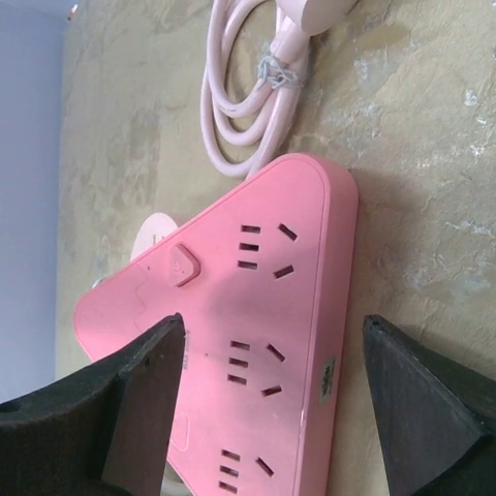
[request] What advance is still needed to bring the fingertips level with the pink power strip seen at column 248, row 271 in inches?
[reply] 0.8
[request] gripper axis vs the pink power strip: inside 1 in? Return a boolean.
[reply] True
